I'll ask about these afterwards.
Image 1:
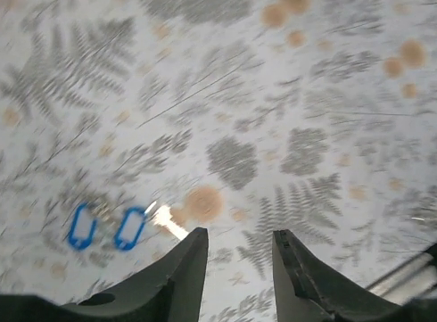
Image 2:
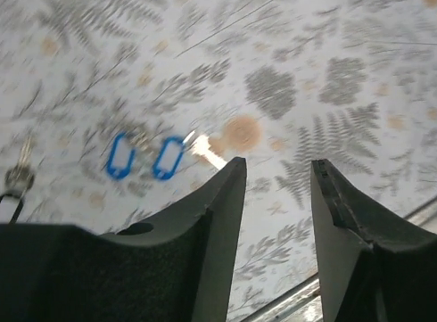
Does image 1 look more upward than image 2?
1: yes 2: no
1
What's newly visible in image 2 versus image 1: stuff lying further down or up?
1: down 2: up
1
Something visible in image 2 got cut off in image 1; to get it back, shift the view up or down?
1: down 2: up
1
